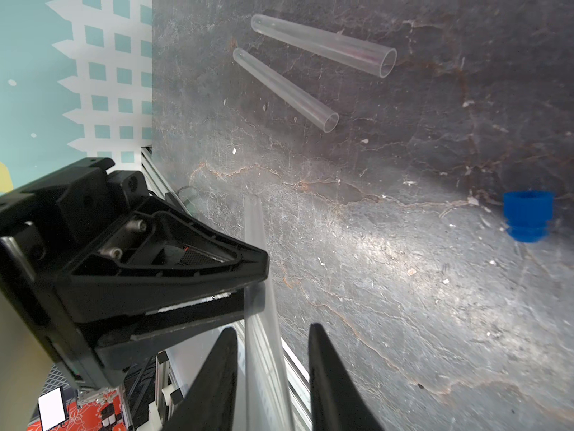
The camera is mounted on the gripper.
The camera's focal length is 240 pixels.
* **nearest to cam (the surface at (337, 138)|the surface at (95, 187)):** the surface at (95, 187)
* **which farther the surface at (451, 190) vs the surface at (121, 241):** the surface at (451, 190)
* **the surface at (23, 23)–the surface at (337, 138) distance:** 0.592 meters
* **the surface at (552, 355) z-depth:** 0.127 meters
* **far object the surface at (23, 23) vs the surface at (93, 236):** the surface at (23, 23)
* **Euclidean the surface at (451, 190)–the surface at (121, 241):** 0.179 meters
